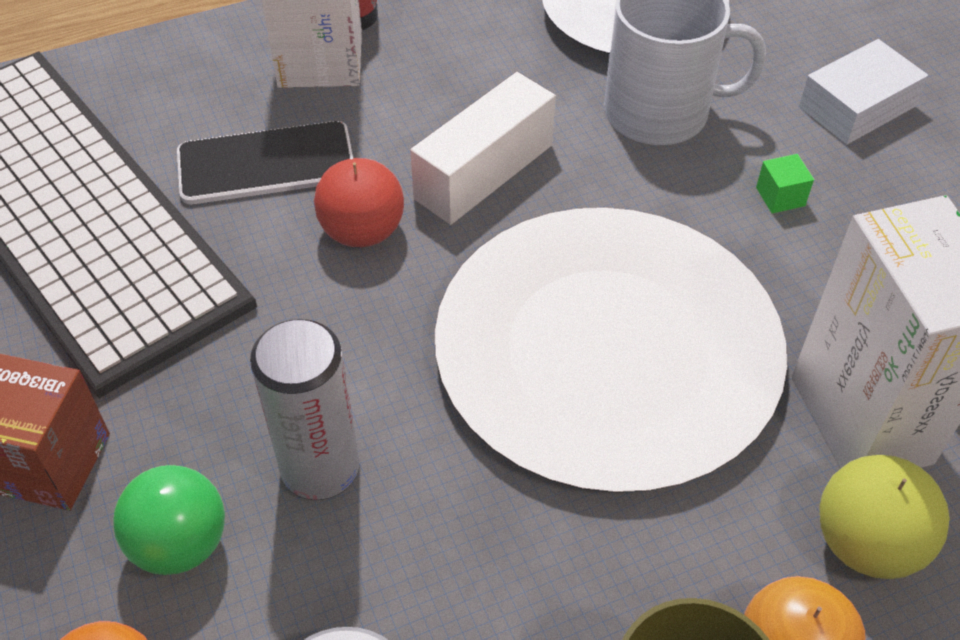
Question: What's the camera's distance to the plate at pixel x=611, y=349? Answer in m.
Answer: 0.83 meters

Question: What's the camera's distance to the spot at pixel x=71, y=34? Answer in m.
Answer: 2.11 meters

Question: What's the camera's distance to the block at pixel x=862, y=91? Answer in m.
Answer: 0.95 meters

Question: What's the camera's distance to the box at pixel x=889, y=337? Answer in m.
Answer: 0.67 meters

Question: What's the camera's distance to the spot at pixel x=514, y=420? Answer in m.
Answer: 0.78 meters

Question: What's the camera's distance to the keyboard at pixel x=99, y=237? Answer in m.
Answer: 0.88 meters

Question: Depth order question: does the spot at pixel x=25, y=40 come after the spot at pixel x=338, y=204 going away from the camera? (yes/no)
Answer: yes

